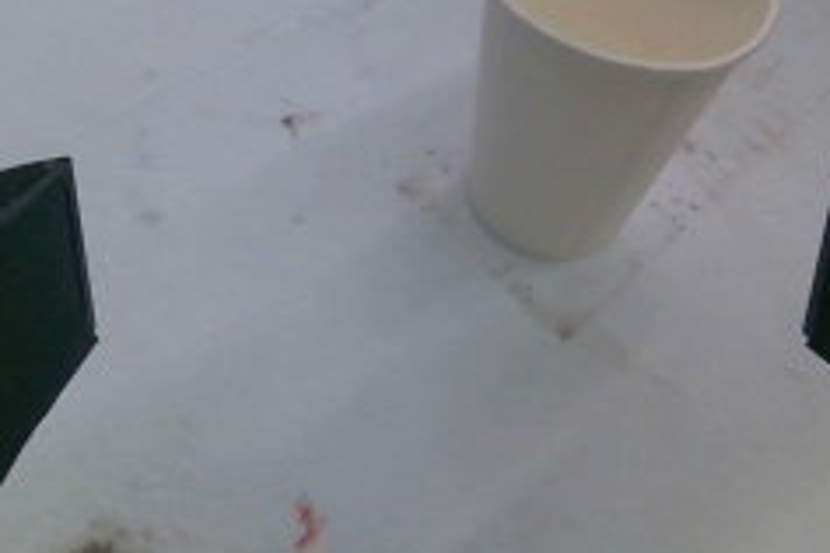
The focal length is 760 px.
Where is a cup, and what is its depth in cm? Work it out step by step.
Pixel: (611, 71)
Edges: (477, 67), (722, 82)
Size in pixels = sqrt((722 - 477)**2 + (82 - 67)**2) = 245 px
Actual size ~ 6.0 cm
Distance = focal length * actual size / size in pixels = 760 * 6.0 / 245 = 18.6 cm
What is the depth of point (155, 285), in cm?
22.7
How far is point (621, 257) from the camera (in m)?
0.24
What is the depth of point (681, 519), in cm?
19.3
